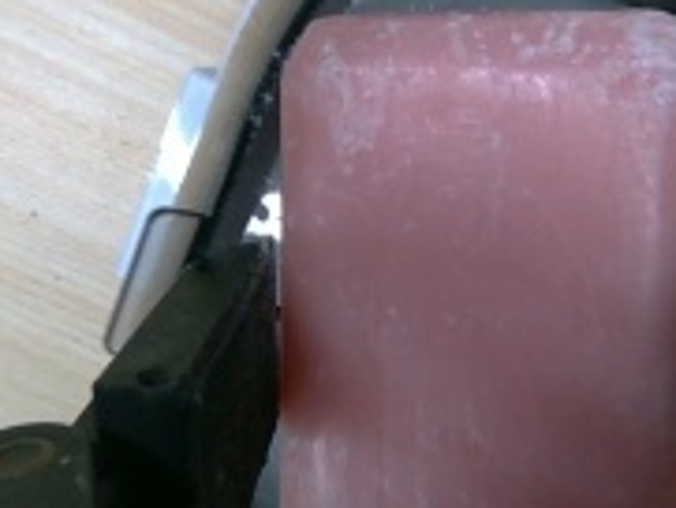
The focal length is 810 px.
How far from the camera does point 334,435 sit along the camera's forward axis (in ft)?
0.276

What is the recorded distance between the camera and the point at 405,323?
0.080 metres

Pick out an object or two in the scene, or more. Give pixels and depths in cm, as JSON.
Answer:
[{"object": "pink bar", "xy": [487, 311], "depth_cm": 7.9}]

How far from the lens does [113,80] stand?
0.170 m

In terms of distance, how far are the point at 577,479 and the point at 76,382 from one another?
5.42 inches

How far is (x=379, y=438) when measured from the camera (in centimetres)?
8.3

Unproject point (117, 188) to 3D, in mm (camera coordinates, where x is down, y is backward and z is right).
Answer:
(-14, -176, -46)

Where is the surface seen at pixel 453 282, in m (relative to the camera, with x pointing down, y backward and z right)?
(0.003, -0.079, 0.012)

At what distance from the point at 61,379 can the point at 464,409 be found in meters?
0.133

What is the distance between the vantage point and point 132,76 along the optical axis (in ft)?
0.553

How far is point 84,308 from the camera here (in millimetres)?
184

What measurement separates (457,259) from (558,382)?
0.052 ft

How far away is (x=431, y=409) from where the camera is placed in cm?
8.1

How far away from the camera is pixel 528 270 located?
78 millimetres
